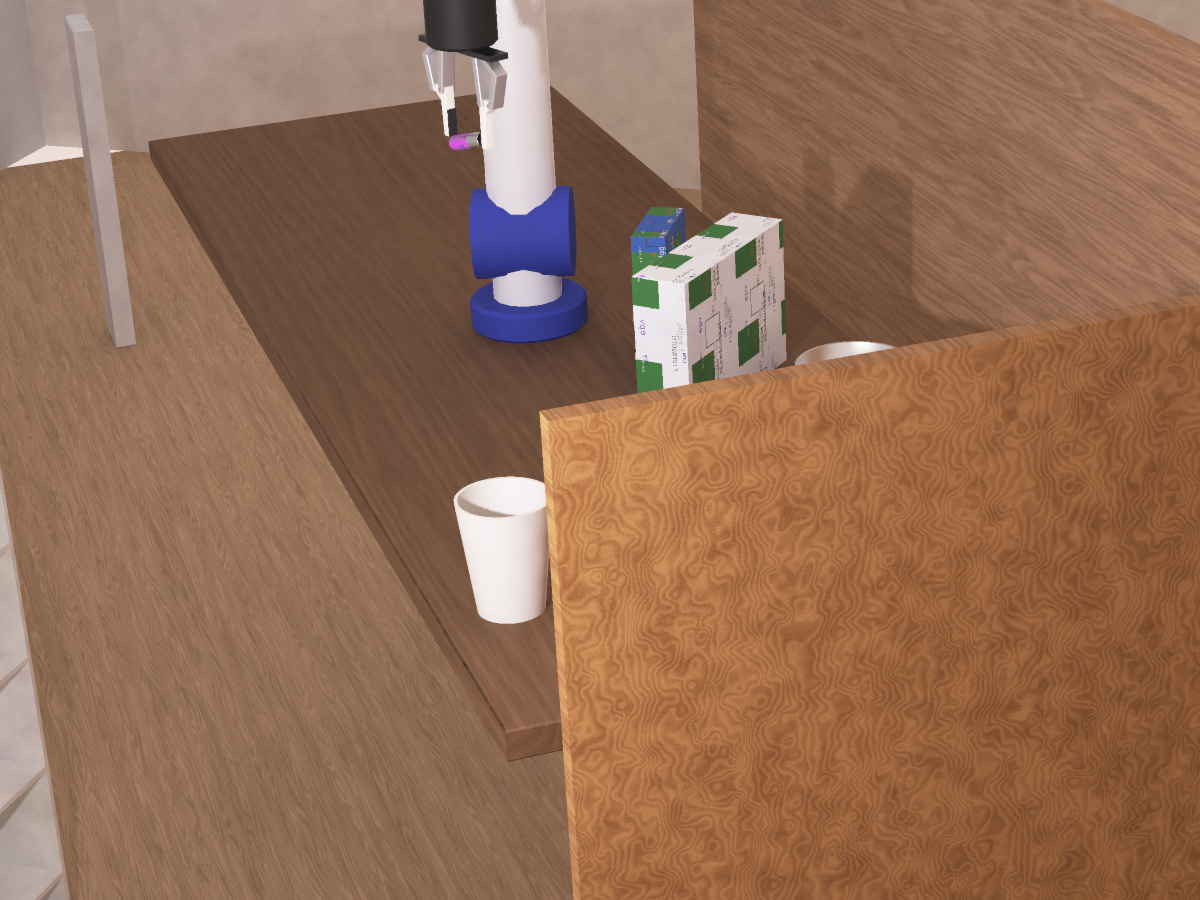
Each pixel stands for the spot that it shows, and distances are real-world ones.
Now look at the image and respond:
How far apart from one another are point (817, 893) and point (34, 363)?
3.719 meters

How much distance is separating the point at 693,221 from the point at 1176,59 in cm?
84.4

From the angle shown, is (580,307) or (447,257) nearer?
(580,307)

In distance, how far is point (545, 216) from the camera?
291.6cm

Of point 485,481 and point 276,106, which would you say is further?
point 276,106

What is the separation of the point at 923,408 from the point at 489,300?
3.783 ft

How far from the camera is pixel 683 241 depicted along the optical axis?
2.866m

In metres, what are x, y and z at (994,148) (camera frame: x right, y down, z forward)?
(0.453, -0.346, 3.029)

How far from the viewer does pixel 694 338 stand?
8.764 feet

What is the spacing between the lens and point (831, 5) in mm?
3425

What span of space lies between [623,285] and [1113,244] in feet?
1.984

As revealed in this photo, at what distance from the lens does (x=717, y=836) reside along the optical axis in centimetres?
198.0

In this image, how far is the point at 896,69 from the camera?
3259 mm

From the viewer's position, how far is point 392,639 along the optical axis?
4.254m

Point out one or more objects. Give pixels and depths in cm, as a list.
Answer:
- cup (505, 546): 229.4 cm

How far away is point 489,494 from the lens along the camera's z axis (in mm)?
2358

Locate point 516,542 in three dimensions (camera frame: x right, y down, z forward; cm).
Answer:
(-7.3, 8.0, 229.4)

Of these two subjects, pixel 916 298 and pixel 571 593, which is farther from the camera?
pixel 916 298
